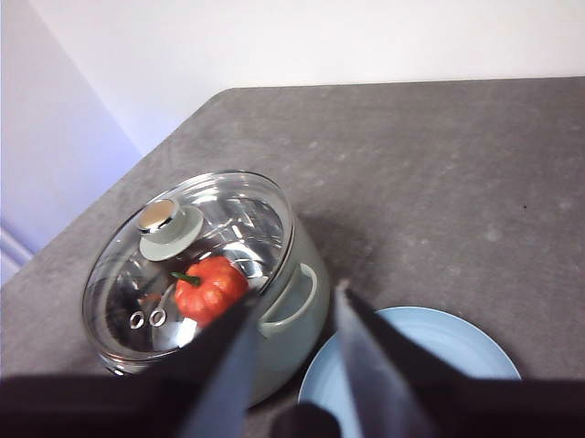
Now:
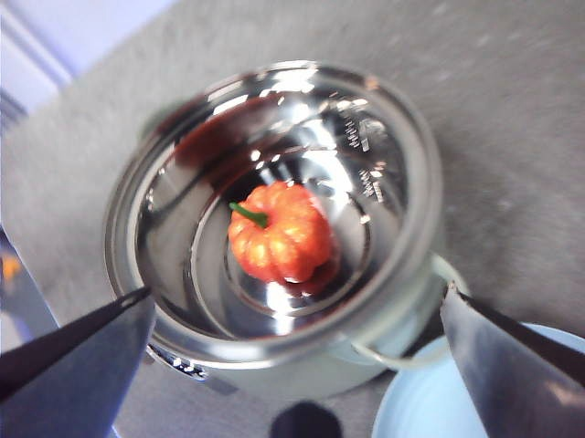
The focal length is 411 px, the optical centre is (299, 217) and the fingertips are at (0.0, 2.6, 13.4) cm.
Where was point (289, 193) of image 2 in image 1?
[213, 261]
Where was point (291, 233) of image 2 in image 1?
[216, 283]
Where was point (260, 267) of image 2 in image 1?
[197, 311]
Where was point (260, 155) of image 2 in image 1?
[195, 252]
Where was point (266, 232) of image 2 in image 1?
[199, 287]
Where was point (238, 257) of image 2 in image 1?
[182, 310]
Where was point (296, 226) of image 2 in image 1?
[219, 278]
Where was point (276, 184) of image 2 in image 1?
[205, 260]
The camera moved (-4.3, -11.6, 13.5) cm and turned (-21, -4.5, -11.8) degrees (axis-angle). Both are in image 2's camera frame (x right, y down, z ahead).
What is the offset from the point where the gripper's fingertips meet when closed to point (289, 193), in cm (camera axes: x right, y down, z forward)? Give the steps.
In image 1: (213, 261)
Lens distortion: small
Corrected for the turn = (213, 261) rotated by (21, 4.5, 11.8) degrees = (252, 93)
Shift in y = 93 - 193 = -100 px
Pixels from centre = 93 - 217 = -124 px
Depth = (focal length * move down - pixels from centre * move ahead) / shift = (411 * (-11.6) - (-124) * 13.5) / (-100) = (-4767.6 - (-1674)) / (-100) = -3093.6 / (-100) = 30.9 cm
Right of the camera = (x - centre x) * depth / focal length = (289 - 299) * 30.9 / 411 = -0.8 cm
Down from the camera = (y - centre y) * depth / focal length = (193 - 217) * 30.9 / 411 = -1.8 cm
Offset = (right, down, depth) - fingertips = (-0.8, -1.8, 30.9) - (0.0, 2.6, 13.4) = (-0.8, -4.4, 17.5) cm
Between the fingers? no
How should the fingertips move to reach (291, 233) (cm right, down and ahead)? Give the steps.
In image 1: (216, 283)
Lens distortion: small
Corrected for the turn = (216, 283) rotated by (21, 4.5, 11.8) degrees = (252, 116)
Shift in y = 116 - 233 = -117 px
Pixels from centre = 116 - 217 = -101 px
Depth = (focal length * move down - pixels from centre * move ahead) / shift = (411 * (-11.6) - (-101) * 13.5) / (-117) = (-4767.6 - (-1363.5)) / (-117) = -3404.1 / (-117) = 29.1 cm
Right of the camera = (x - centre x) * depth / focal length = (291 - 299) * 29.1 / 411 = -0.6 cm
Down from the camera = (y - centre y) * depth / focal length = (233 - 217) * 29.1 / 411 = 1.1 cm
Offset = (right, down, depth) - fingertips = (-0.6, 1.1, 29.1) - (0.0, 2.6, 13.4) = (-0.6, -1.5, 15.7) cm
Between the fingers? no
